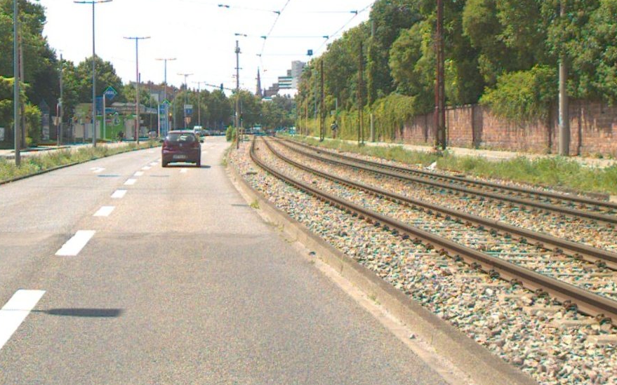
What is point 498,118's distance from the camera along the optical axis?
5580 centimetres

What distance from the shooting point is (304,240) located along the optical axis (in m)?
15.8

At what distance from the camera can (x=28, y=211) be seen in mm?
21646

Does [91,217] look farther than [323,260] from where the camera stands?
Yes

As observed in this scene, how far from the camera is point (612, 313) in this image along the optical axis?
856cm

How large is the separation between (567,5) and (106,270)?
3217 centimetres

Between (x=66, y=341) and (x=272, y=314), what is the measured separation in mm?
2024

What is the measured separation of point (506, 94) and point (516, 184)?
24465 mm

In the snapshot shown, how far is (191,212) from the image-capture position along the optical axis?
22.0m

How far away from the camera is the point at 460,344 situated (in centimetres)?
775

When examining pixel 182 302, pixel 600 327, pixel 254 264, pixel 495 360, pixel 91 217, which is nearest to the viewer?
pixel 495 360

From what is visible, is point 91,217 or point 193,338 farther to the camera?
point 91,217

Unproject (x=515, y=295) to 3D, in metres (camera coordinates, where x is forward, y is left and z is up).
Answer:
(9.89, -1.74, -0.83)

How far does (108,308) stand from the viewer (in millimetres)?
10020

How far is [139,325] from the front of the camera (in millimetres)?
9040

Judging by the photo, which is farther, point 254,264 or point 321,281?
point 254,264

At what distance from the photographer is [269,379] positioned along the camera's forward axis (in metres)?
7.27

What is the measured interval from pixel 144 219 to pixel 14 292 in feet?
31.4

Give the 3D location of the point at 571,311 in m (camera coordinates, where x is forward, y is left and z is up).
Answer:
(8.97, -1.99, -0.86)

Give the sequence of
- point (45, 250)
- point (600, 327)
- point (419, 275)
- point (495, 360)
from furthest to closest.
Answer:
point (45, 250), point (419, 275), point (600, 327), point (495, 360)

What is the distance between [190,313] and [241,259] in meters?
4.46

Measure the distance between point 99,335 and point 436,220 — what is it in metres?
11.3

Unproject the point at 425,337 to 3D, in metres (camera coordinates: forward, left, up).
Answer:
(8.54, -0.85, -1.01)
